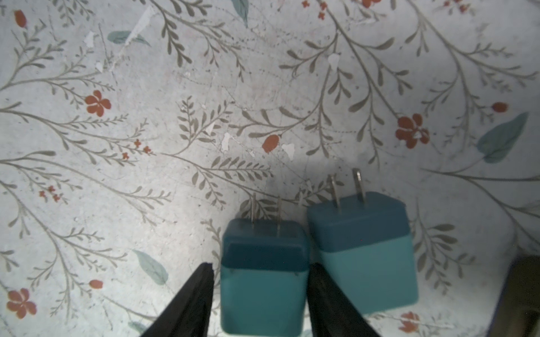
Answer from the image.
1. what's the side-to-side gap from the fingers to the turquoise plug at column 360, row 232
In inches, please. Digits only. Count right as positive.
1.7
